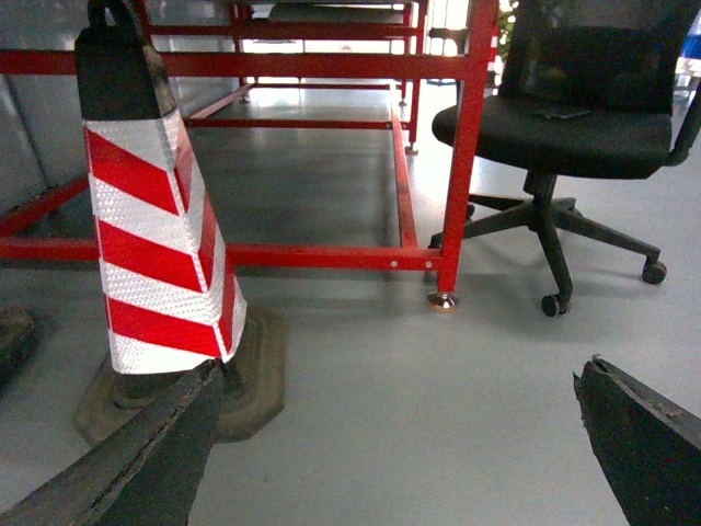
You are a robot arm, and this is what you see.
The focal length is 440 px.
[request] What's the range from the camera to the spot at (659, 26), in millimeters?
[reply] 1070mm.
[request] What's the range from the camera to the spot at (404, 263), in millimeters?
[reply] 1039mm.
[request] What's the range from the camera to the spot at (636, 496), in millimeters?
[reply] 81mm.
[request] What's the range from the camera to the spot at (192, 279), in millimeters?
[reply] 709mm.
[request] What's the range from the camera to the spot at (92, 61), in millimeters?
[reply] 577mm.
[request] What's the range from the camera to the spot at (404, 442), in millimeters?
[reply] 769mm.
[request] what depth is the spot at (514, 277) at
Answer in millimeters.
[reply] 1229mm.
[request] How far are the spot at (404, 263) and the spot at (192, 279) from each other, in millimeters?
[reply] 504mm.
